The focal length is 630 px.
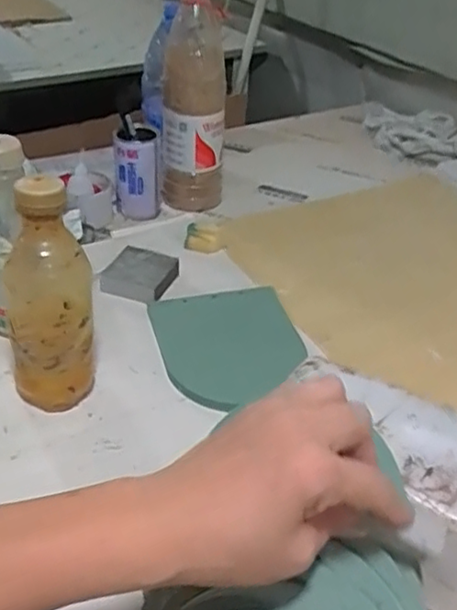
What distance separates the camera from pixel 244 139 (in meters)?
1.218

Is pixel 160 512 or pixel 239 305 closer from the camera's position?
pixel 160 512

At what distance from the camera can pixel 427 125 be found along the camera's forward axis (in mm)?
1230

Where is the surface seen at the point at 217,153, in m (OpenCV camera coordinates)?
(-0.017, -0.222, 0.933)

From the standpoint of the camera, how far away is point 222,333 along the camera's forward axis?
0.758 meters

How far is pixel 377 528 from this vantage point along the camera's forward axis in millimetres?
333

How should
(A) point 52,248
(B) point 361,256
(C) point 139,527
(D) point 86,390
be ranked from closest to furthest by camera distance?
(C) point 139,527, (A) point 52,248, (D) point 86,390, (B) point 361,256

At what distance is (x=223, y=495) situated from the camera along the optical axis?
0.908 feet

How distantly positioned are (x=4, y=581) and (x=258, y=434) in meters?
0.124

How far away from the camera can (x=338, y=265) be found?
0.811 m

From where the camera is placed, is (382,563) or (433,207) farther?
(433,207)

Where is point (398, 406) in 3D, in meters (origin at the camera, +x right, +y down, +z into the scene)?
(0.127, 0.076, 0.474)

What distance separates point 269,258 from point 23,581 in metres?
0.605

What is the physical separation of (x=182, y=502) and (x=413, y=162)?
1028mm

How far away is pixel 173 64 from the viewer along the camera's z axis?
0.859m

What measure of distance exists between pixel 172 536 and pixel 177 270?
20.21 inches

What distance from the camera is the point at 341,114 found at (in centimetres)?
132.3

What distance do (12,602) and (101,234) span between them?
667mm

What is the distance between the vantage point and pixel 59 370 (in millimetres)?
560

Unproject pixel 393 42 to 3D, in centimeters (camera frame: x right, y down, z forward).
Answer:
(35.1, -55.9, 136.2)

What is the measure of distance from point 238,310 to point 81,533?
19.39 inches

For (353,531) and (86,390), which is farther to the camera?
(86,390)

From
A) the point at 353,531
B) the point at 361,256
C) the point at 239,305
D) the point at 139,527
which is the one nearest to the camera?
the point at 139,527
